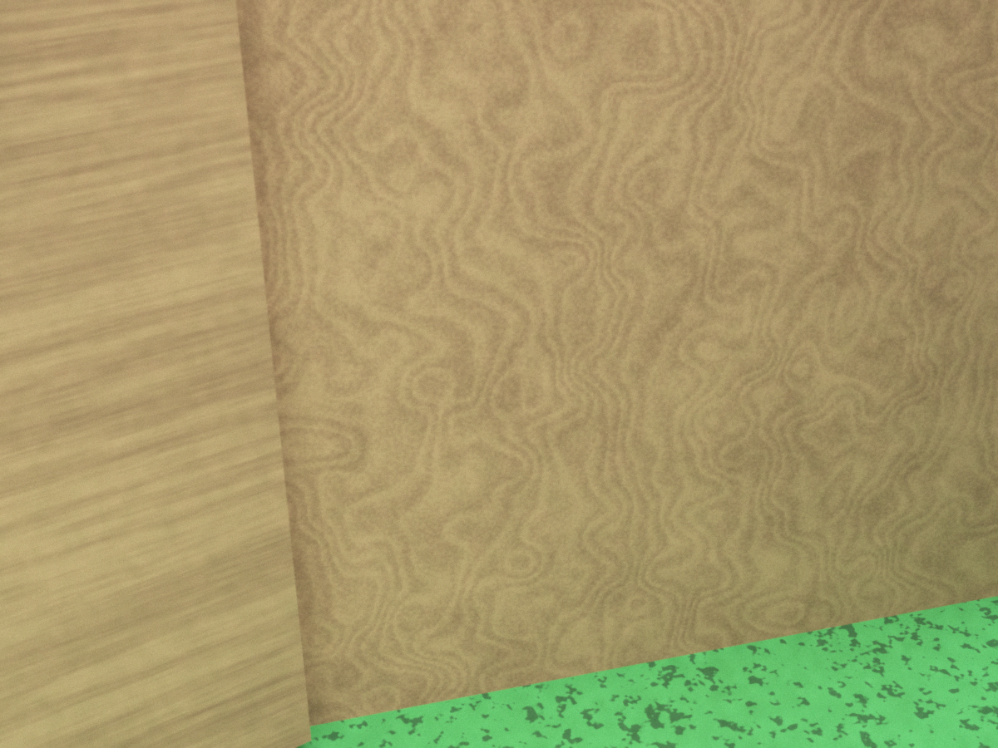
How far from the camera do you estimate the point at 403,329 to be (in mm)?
372

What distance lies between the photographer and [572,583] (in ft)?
1.401

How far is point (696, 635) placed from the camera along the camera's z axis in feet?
1.477

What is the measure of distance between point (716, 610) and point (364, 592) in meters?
0.119

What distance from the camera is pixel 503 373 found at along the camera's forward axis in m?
0.387

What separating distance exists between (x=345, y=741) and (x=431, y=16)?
0.220m

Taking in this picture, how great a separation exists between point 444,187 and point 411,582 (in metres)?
0.125

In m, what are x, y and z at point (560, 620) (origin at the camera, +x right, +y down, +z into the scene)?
(0.020, 0.078, 0.432)

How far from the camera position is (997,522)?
0.463 metres

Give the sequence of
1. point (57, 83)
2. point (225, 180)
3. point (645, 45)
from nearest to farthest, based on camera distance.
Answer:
point (57, 83) → point (225, 180) → point (645, 45)

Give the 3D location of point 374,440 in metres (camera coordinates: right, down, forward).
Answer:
(-0.035, 0.019, 0.386)

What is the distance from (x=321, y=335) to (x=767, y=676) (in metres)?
0.190

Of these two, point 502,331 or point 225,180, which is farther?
point 502,331

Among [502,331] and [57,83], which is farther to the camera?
[502,331]

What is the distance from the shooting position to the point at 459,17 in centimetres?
33.8

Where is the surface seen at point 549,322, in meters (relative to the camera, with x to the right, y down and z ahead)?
(0.014, -0.015, 0.383)

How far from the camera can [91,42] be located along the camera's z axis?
298mm

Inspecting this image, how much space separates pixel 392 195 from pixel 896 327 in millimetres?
164

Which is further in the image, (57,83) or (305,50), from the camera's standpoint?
(305,50)

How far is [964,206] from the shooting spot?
1.321ft

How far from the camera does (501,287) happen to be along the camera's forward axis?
0.374m

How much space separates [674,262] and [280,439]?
121 millimetres

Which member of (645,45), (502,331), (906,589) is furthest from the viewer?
(906,589)
